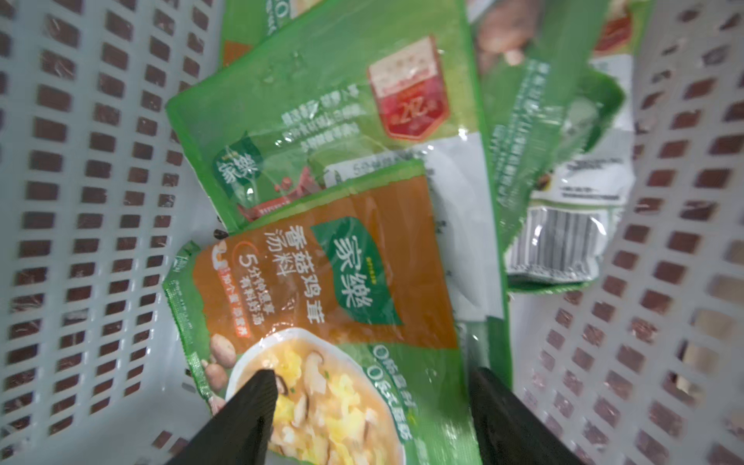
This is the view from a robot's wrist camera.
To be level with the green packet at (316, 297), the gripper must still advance 2.7 centimetres.
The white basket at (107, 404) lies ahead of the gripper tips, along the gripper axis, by 2.2 centimetres.
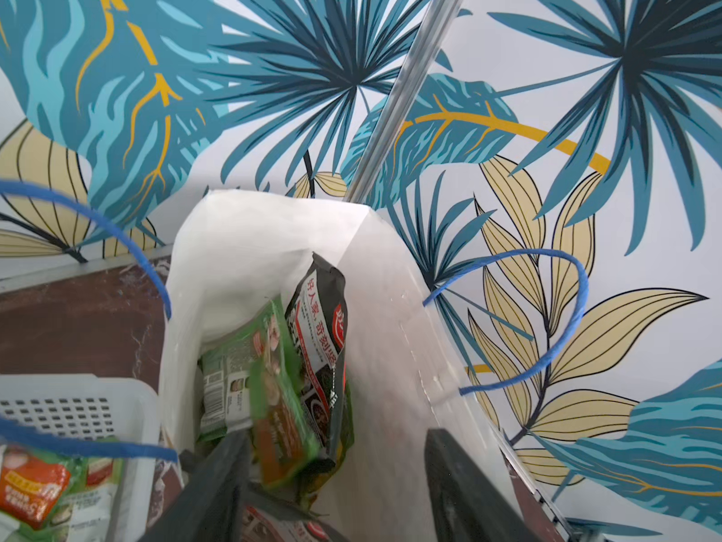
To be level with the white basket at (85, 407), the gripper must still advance 14.7 centimetres.
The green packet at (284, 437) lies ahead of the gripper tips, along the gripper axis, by 12.9 centimetres.
